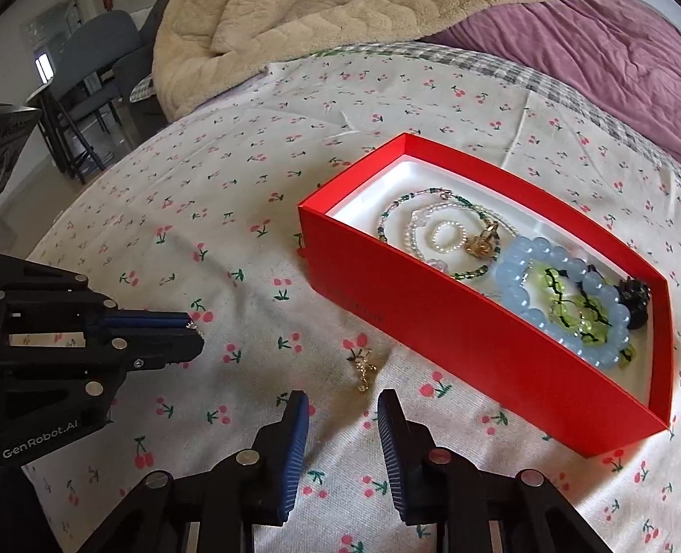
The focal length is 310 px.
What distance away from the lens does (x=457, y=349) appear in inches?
4.67

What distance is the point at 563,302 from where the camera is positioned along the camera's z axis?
114 millimetres

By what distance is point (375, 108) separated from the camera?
0.284 metres

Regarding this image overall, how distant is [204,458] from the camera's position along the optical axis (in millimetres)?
115

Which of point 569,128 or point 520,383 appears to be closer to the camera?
point 520,383

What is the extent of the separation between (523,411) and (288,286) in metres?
0.134

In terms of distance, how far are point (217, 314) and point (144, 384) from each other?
0.195ft

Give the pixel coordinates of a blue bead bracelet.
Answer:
(563, 298)

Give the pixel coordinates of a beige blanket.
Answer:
[343,15]

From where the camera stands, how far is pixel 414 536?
0.091 m

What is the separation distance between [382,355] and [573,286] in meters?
0.103

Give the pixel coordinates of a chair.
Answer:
(83, 70)

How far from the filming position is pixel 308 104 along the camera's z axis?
30.5 centimetres

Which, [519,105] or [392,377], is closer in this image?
[392,377]

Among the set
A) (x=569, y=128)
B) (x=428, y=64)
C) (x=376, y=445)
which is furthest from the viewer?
(x=428, y=64)

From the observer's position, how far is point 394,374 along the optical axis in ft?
0.448

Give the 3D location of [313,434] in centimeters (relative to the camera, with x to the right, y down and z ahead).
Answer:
(-1.2, 6.9, 12.3)

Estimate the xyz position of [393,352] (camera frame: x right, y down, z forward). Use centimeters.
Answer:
(2.5, 3.6, 14.2)

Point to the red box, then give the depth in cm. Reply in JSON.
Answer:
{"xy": [443, 329], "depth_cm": 11.7}

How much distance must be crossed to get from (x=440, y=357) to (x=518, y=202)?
9.7cm

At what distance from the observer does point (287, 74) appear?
42.7 centimetres

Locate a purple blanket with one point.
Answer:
[617, 60]
